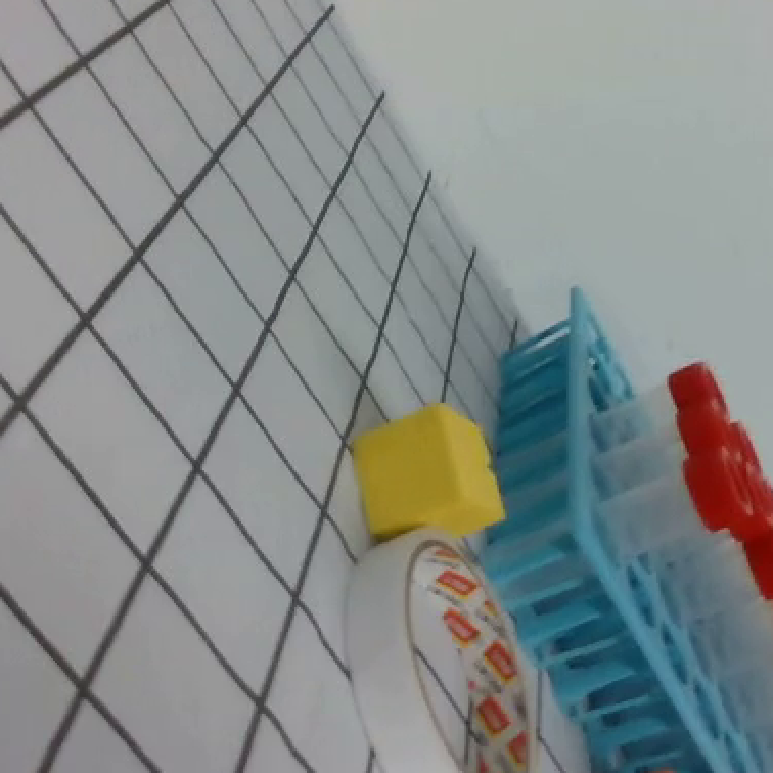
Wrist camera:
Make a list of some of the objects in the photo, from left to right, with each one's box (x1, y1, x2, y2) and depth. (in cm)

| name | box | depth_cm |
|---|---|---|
| yellow cube | [354, 403, 505, 540] | 40.9 |
| clear tube with red cap | [591, 362, 726, 450] | 52.5 |
| clear tube with red cap | [595, 401, 734, 493] | 49.5 |
| clear tube with red cap | [599, 448, 748, 558] | 46.5 |

